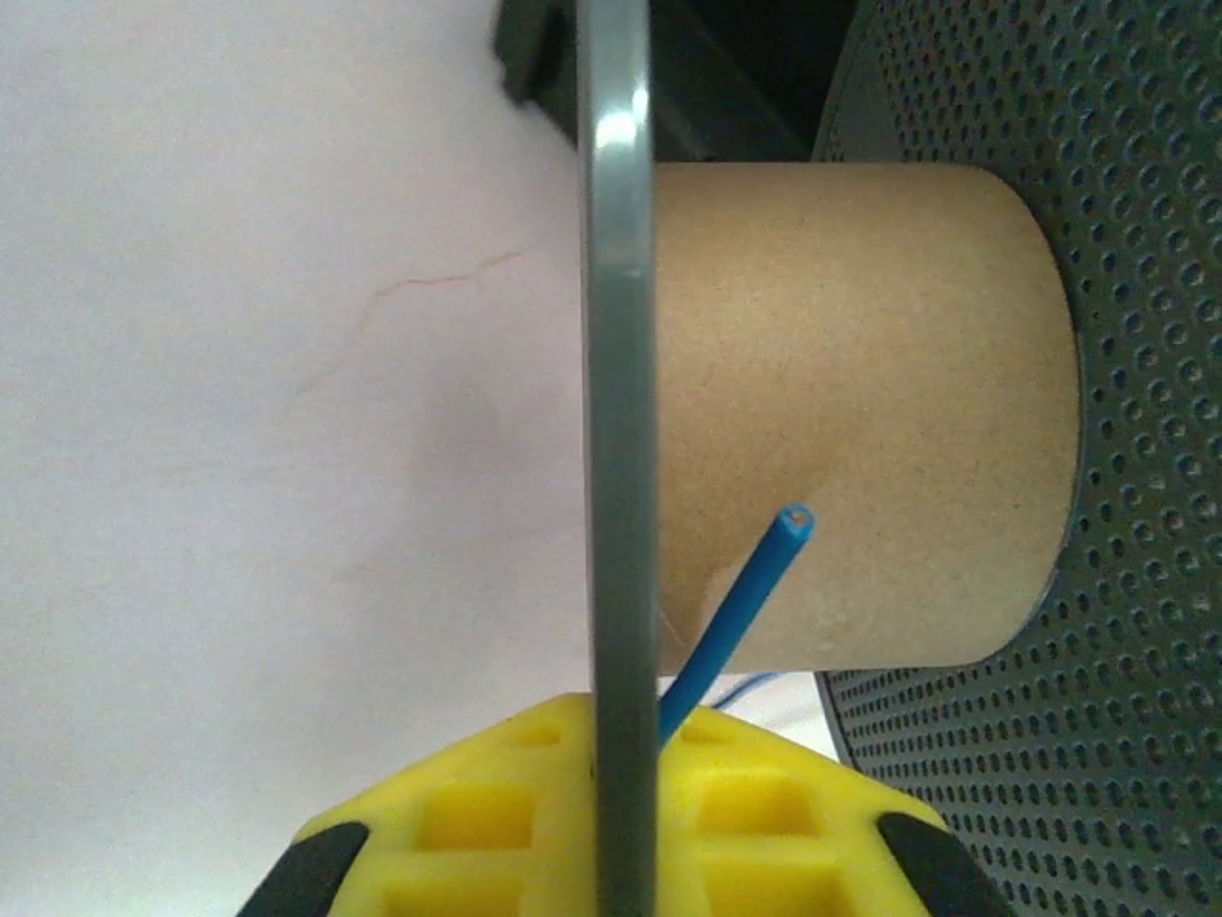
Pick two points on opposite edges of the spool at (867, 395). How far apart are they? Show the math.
Actual size ≈ 7.2 cm
Opposite edges: (867, 165), (867, 667)
Size in the image = 667 - 165 = 502 px
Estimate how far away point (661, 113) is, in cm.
35.4
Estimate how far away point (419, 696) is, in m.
0.292
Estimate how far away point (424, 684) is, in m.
0.293
